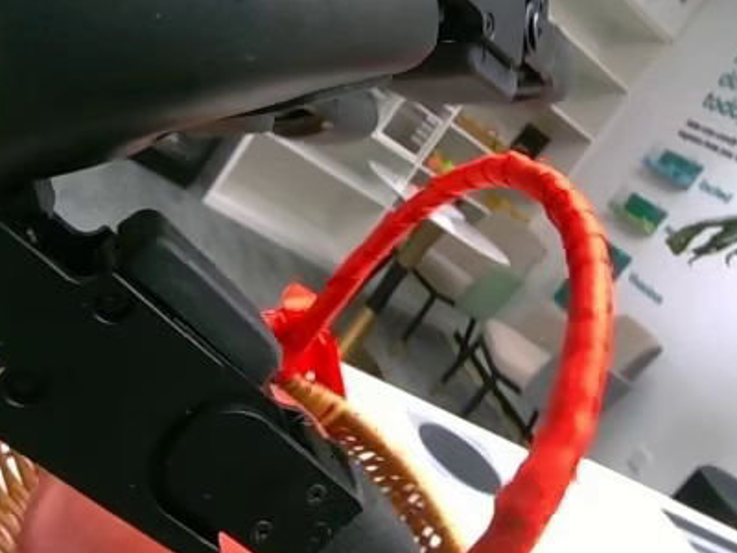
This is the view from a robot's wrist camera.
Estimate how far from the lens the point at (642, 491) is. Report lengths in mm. 831
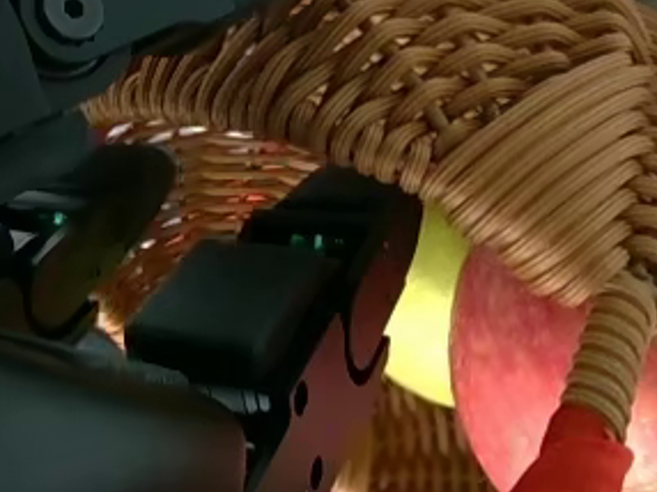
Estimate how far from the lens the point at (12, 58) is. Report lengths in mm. 82
